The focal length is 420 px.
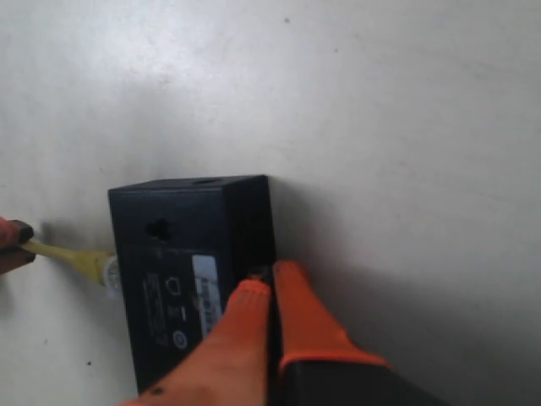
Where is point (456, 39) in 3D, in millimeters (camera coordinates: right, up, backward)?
(49, 38, -110)

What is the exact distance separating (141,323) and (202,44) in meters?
0.096

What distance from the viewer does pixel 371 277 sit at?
129 mm

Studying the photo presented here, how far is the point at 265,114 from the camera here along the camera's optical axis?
13.8 centimetres

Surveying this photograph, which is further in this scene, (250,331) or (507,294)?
(507,294)

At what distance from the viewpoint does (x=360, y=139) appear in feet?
0.406

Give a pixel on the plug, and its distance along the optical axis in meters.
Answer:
(94, 265), 0.169 meters

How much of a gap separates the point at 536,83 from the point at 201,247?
0.094 m

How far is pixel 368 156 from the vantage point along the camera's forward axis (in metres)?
0.123

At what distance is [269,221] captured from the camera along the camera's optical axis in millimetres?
134

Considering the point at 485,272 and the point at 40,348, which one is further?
the point at 40,348

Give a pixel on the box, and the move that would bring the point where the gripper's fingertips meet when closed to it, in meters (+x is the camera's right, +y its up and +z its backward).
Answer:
(170, 255), offset (-0.031, 0.013, -0.002)

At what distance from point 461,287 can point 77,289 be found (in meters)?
0.173

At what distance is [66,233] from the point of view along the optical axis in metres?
0.205

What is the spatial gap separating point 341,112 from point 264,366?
7.9 cm

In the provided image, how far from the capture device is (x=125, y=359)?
19.3 cm

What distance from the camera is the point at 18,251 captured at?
200 mm

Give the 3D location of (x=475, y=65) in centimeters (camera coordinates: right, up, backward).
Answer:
(5.3, 3.0, -10.8)
